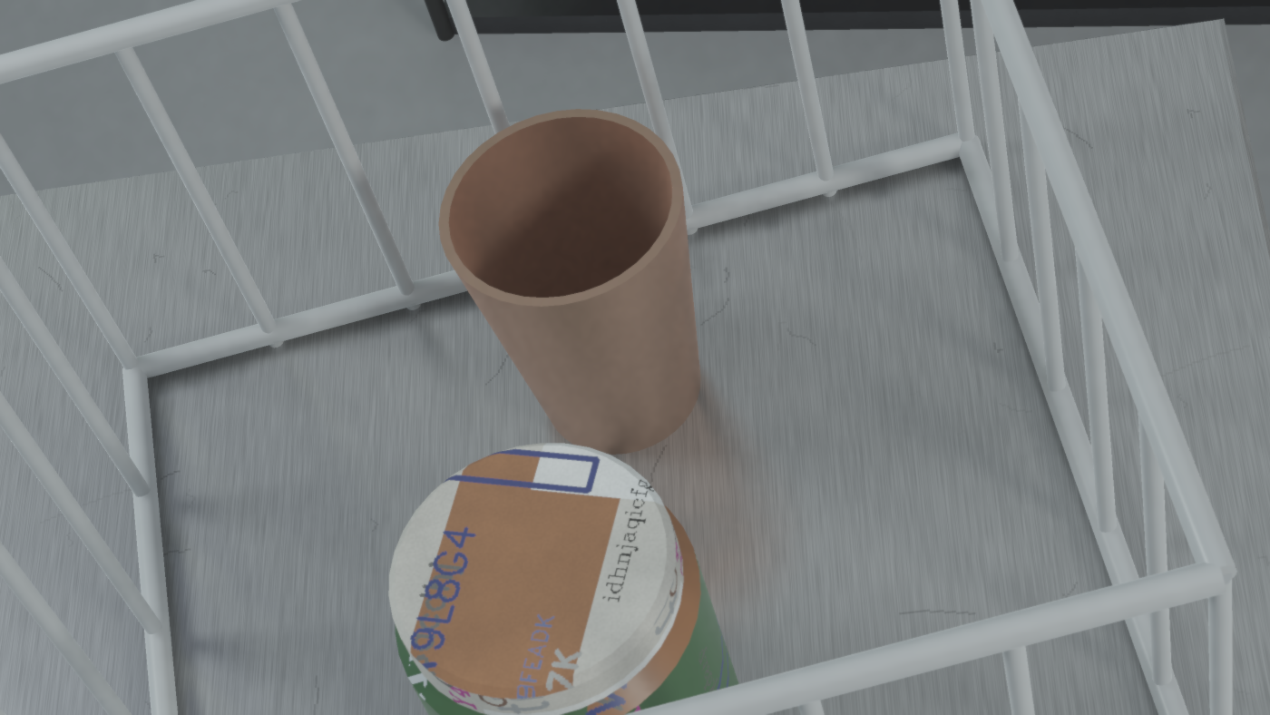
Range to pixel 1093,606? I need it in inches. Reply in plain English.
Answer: 22.0 in.
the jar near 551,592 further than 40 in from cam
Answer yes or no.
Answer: No
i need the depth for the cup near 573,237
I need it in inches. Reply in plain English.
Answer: The depth is 30.9 in.
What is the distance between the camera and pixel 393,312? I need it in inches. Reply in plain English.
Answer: 33.1 in.
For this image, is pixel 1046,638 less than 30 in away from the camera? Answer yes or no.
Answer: Yes
